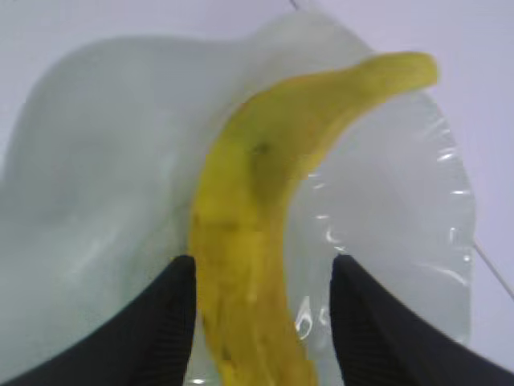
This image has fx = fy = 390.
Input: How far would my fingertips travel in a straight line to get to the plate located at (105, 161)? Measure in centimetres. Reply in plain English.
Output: The plate located at (105, 161) sits 8.6 centimetres from the gripper's fingertips.
